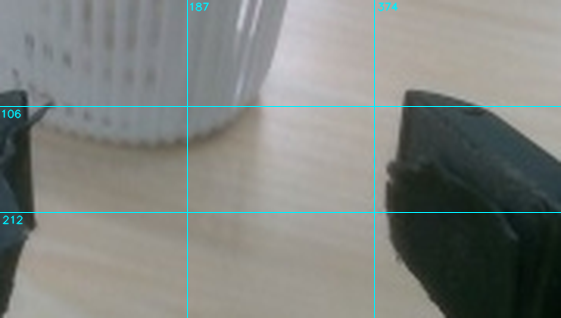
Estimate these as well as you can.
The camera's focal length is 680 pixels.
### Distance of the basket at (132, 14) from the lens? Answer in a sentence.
The basket at (132, 14) sits about 22.1 cm away.

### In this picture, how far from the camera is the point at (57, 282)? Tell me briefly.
Approximately 20.2 cm.

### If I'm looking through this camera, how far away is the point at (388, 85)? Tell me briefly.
31.2 cm, roughly.

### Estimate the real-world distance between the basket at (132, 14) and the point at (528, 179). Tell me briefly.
approx 16.8 cm

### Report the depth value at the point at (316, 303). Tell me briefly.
21.9 cm.

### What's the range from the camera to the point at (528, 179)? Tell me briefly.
Approximately 8.0 cm.

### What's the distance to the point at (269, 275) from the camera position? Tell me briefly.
Estimated at 22.2 cm.

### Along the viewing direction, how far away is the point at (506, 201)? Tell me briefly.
Approximately 8.2 cm.

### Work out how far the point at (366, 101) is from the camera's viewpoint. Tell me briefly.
Around 30.0 cm.

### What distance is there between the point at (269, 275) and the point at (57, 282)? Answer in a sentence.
That's roughly 6.6 cm.

